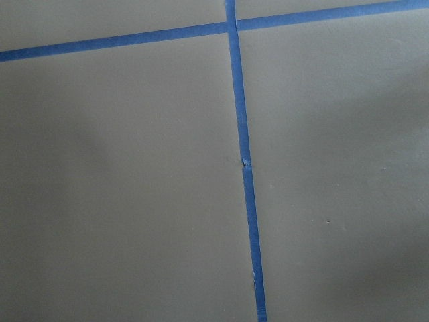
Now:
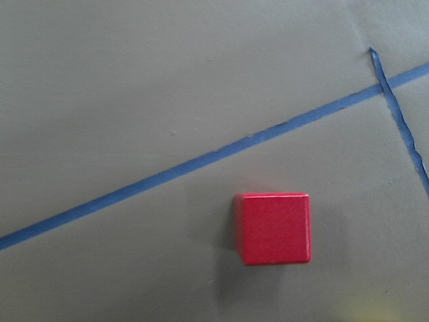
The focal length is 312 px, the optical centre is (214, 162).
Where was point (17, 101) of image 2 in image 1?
out of view
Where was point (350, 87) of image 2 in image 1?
out of view
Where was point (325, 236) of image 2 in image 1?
out of view
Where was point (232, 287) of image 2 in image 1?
out of view
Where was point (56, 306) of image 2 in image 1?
[302, 88]
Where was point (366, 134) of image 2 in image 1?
out of view
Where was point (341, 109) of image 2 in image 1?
out of view
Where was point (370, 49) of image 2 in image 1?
out of view
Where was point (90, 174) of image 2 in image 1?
out of view
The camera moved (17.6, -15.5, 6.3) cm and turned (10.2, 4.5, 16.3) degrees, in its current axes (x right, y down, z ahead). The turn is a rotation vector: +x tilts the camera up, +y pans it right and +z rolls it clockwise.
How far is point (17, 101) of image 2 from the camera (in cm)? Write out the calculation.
Match in image 1: out of view, so can't triangulate
Depth by eye ≈ 26.7 cm
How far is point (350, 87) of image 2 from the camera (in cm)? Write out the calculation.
Match in image 1: out of view, so can't triangulate
Depth by eye ≈ 28.5 cm
